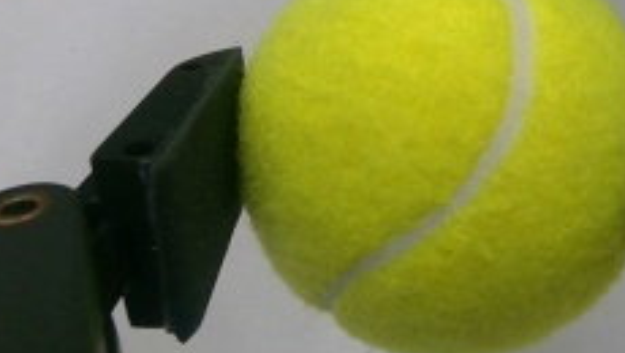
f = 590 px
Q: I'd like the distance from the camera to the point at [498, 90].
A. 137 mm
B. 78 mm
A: B.
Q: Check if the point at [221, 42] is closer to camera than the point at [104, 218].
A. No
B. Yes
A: A.
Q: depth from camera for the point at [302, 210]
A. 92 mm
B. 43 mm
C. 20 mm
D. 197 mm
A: A.
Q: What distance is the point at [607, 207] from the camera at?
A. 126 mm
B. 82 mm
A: B.
